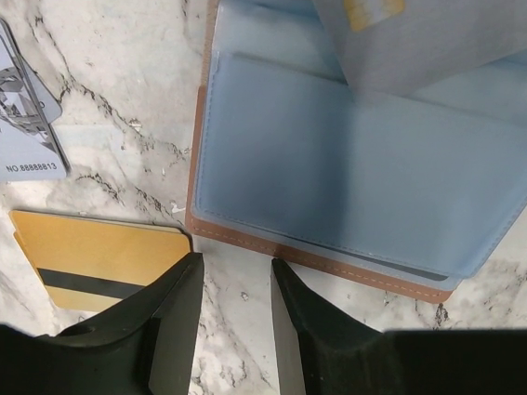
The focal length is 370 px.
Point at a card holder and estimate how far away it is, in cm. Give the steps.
Location: (409, 183)
Opposite edges: (204, 133), (519, 211)
Apparent size = √((519 − 204)² + (211 − 133)²) = 325 px
Real size ≈ 9.5 cm
Distance from the camera = focal length × real size ÷ apparent size = 370 × 9.5 ÷ 325 = 10.8 cm
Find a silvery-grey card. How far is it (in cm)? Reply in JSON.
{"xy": [2, 141], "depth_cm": 14.1}
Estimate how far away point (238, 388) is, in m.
0.215
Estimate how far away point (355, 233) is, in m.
0.121
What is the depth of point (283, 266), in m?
0.128
